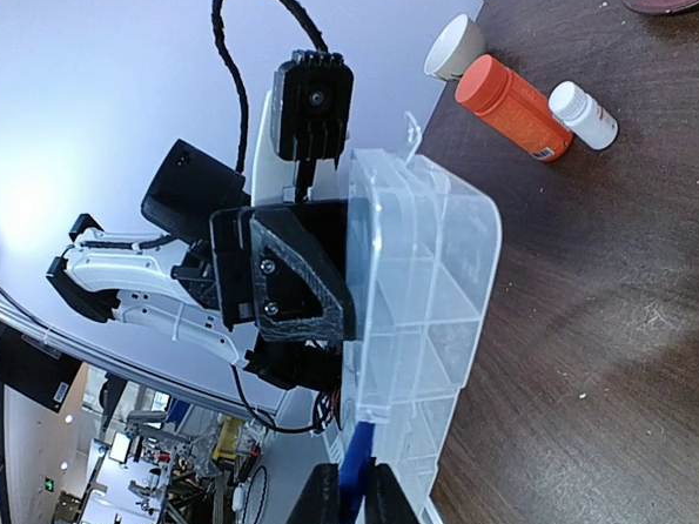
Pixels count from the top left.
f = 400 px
Between the spot at pixel (564, 284) and the spot at pixel (138, 492), how far is it, in cm? Reply in plain English.
It comes to 407.2 centimetres.
Any idea how far the spot at pixel (31, 129) is from the spot at pixel (60, 463), in cm? Reply in plain English.
I get 514.5 centimetres.
Quick one: depth of the spot at pixel (31, 129), in cm? Reply in plain English.
The spot at pixel (31, 129) sits about 56.1 centimetres away.
Which one is closer to the lens, the spot at pixel (60, 463) or the spot at pixel (564, 284), in this image? Reply in plain English.
The spot at pixel (564, 284) is closer to the camera.
Which is more close to camera, the spot at pixel (138, 492) or the spot at pixel (279, 462)? Reply in plain English.
The spot at pixel (279, 462) is closest.
Depth of the spot at pixel (394, 510) from the viewer, in cm? Reply in plain English.
I'd estimate 6.8 centimetres.
I'd like the distance from the camera to the spot at pixel (545, 514). [cm] Reply in plain English.
Around 20.3 centimetres.
